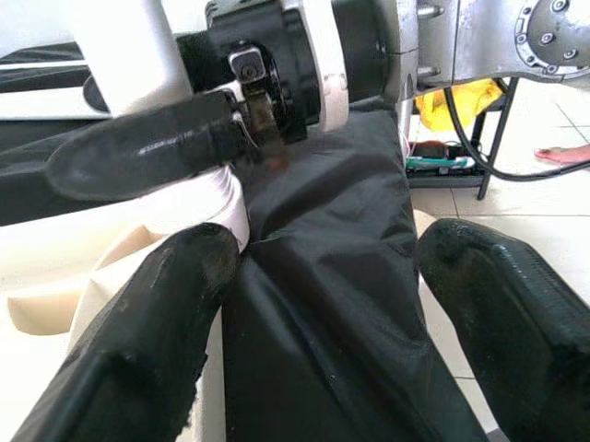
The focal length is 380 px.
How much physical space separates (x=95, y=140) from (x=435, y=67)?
0.407 feet

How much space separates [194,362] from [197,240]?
26 mm

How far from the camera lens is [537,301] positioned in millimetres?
61

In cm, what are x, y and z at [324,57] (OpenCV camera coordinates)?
(1.0, -5.7, 12.8)

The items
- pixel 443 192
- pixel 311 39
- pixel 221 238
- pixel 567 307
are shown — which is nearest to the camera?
pixel 567 307

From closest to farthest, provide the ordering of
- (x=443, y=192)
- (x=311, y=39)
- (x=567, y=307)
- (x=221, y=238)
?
(x=567, y=307) → (x=221, y=238) → (x=311, y=39) → (x=443, y=192)

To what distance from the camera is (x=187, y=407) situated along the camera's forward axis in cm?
7.1

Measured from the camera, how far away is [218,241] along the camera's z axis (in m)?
0.09

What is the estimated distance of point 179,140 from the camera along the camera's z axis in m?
0.12

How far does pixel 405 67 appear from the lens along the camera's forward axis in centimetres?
13.5

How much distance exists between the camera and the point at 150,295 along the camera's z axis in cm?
6.6

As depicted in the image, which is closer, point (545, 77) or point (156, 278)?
point (156, 278)

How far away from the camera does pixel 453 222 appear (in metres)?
0.09

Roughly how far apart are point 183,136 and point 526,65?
0.421 feet

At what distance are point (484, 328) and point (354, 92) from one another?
3.87 inches

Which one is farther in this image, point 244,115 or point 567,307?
point 244,115

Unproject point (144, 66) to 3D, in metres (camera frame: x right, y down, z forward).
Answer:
(-0.049, -0.051, 0.123)

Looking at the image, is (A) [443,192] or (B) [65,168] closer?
(B) [65,168]

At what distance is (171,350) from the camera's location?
6.3cm

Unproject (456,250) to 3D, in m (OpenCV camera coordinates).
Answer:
(0.036, 0.006, 0.083)

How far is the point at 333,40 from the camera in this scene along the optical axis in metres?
0.13

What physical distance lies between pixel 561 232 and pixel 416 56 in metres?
0.96

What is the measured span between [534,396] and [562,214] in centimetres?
104.8
